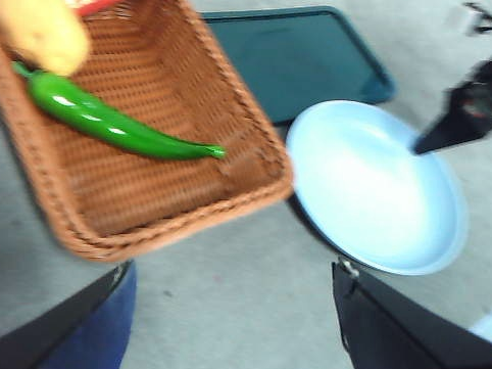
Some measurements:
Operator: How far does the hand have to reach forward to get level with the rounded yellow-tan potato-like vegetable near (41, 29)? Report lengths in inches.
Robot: approx. 10 in
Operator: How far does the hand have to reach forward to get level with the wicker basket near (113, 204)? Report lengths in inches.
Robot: approx. 9 in
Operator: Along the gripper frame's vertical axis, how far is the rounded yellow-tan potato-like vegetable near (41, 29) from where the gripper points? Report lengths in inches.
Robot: up: 2 in
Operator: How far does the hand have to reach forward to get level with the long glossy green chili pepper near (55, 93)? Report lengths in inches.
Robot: approx. 10 in
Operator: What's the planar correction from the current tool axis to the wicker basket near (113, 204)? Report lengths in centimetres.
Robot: left: 10 cm, down: 7 cm
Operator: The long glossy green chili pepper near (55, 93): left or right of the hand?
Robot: left
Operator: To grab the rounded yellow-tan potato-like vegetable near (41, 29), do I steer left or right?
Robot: left
